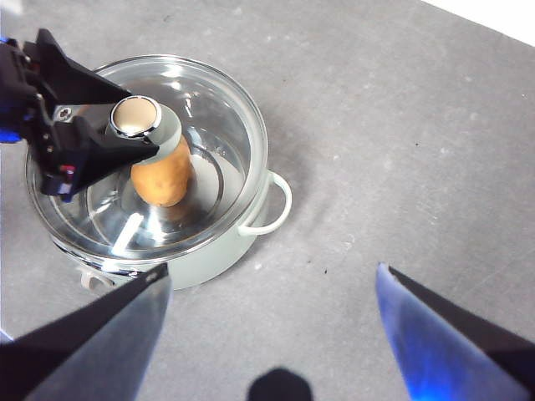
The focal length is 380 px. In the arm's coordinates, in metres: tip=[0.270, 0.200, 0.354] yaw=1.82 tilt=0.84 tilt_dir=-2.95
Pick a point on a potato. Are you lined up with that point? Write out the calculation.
Potato: pixel (162, 179)
Where the gripper would land, going straight down: (251, 354)
Offset right in the picture ≈ -0.105 m
Offset up in the picture ≈ 0.167 m
Picture right, in the arm's axes = (cos(yaw), sin(yaw)) = (cos(1.82), sin(1.82)) = (-0.247, 0.969)
Picture up, in the arm's axes = (-sin(yaw), cos(yaw)) = (-0.969, -0.247)
Move = offset right × picture right + offset up × picture up = -0.105 × (-0.247, 0.969) + 0.167 × (-0.969, -0.247) = (-0.136, -0.143) m
Goal = tip + move = (0.270, 0.200) + (-0.136, -0.143) = (0.134, 0.057) m
Length of the move = √((-0.136)² + (-0.143)²) = 0.197 m
Lined up (within 0.02 m)? 0.197 ≥ 0.02, so no
